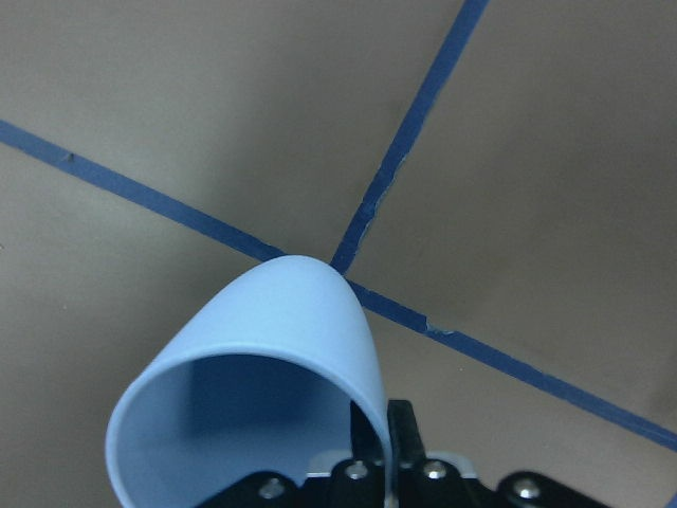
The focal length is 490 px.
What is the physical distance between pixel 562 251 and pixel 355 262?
0.105 m

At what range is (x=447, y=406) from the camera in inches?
10.44

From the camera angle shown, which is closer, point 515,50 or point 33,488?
point 515,50

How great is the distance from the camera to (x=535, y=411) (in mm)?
268

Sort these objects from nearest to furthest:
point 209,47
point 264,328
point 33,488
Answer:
point 264,328 → point 209,47 → point 33,488

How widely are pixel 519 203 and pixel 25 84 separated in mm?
239

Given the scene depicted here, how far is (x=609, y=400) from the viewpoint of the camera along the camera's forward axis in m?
0.268

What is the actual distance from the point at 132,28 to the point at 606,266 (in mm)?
255

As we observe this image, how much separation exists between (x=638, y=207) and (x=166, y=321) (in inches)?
9.64

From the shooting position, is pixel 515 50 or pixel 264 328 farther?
pixel 515 50

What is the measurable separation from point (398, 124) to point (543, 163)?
0.074 metres

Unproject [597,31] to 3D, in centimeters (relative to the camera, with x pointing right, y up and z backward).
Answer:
(11.8, 10.3, -22.6)

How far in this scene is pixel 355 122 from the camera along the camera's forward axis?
0.757 ft

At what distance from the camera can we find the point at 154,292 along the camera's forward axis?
0.805ft

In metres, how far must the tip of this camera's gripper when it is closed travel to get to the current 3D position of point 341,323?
0.041

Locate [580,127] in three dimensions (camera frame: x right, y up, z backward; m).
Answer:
(0.114, 0.060, -0.235)

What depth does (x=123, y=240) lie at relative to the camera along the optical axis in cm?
23.9

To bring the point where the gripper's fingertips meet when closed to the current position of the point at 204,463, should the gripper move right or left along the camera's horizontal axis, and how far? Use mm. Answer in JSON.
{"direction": "left", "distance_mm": 64}

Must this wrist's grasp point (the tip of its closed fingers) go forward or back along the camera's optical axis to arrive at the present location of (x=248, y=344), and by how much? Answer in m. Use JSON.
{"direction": "back", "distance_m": 0.019}

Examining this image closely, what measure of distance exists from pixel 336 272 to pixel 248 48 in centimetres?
11.1

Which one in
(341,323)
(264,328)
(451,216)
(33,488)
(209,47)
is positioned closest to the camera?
(264,328)

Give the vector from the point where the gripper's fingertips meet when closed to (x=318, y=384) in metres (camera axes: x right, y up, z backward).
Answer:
(-0.023, -0.002, -0.063)

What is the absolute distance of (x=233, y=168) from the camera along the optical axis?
0.766ft

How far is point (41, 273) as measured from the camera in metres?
0.241

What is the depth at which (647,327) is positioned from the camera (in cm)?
25.9

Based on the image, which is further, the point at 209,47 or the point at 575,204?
the point at 575,204

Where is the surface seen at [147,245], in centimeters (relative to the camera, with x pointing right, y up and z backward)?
(-9.6, 0.4, -24.0)
